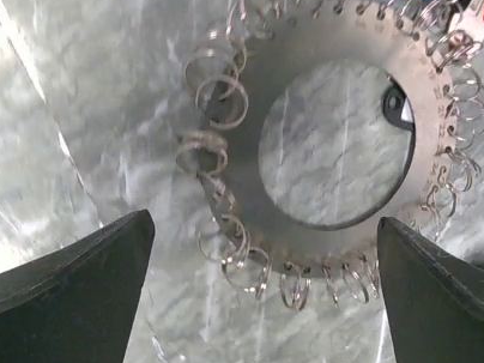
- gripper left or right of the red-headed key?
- left
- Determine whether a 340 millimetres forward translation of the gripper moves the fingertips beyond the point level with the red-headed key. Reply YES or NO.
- YES
